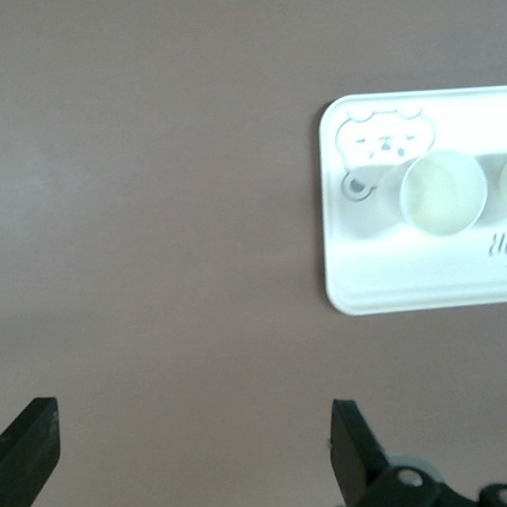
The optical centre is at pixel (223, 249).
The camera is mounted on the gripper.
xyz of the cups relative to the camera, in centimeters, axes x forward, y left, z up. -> (46.7, -22.4, 5.7)
